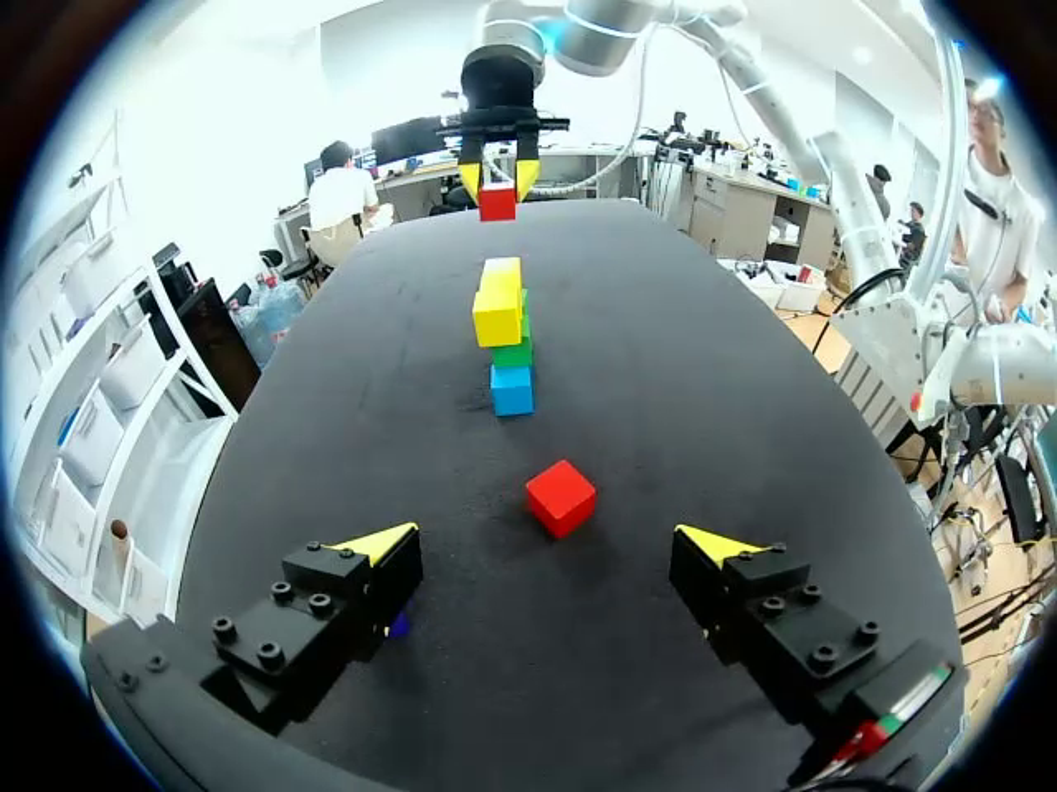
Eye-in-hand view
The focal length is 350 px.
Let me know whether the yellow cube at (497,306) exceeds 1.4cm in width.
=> yes
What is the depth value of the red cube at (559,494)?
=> about 19.5cm
